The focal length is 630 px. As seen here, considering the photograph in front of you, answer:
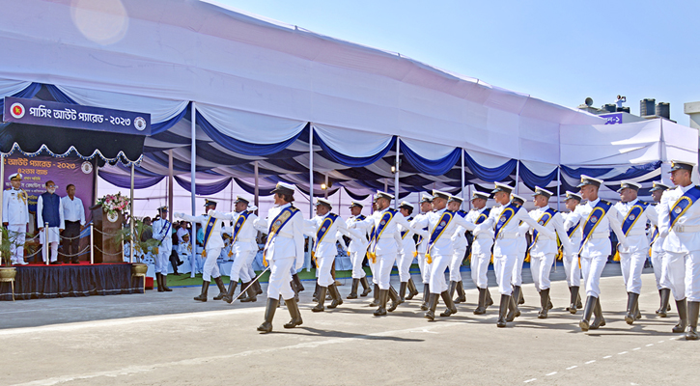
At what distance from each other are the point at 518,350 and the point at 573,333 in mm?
1726

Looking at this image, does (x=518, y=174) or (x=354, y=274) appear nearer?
(x=354, y=274)

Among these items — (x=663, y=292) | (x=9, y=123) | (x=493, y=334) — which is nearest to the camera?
(x=493, y=334)

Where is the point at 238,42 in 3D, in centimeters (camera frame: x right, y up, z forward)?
(-283, 383, 1594)

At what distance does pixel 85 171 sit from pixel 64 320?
595cm

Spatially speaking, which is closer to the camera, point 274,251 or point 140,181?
point 274,251

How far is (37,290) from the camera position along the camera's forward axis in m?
11.7

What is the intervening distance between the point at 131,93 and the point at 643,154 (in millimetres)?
19440

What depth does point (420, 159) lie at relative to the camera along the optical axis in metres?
20.2

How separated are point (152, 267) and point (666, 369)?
12.9 metres

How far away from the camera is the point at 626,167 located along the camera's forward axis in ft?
80.8

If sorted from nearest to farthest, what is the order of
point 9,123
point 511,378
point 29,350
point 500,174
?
point 511,378 < point 29,350 < point 9,123 < point 500,174

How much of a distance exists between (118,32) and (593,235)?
10.9 m

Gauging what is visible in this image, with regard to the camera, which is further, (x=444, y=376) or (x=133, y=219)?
(x=133, y=219)

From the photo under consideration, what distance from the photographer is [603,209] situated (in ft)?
27.5

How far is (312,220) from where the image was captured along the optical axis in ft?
36.5

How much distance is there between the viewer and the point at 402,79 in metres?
19.8

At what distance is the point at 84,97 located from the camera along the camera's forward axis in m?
13.2

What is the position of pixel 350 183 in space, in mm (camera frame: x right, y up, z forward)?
(0, 410, 27969)

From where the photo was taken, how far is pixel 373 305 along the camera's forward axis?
1112cm

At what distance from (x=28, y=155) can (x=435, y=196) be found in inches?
343

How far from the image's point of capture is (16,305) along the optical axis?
1059 centimetres

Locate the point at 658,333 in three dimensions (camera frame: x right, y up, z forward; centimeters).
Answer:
(389, -177, 787)
